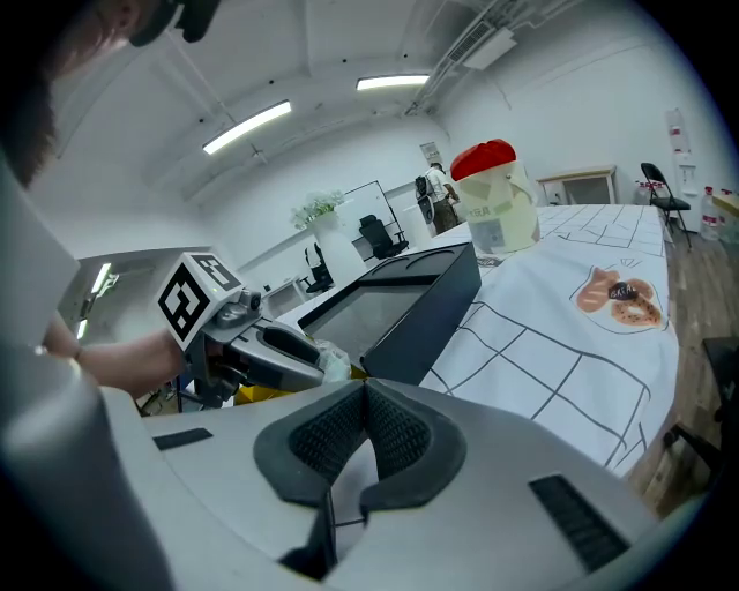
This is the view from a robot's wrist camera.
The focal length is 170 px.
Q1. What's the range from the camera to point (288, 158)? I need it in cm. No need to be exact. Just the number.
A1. 277

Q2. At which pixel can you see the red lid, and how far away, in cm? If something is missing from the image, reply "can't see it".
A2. (484, 158), 26 cm

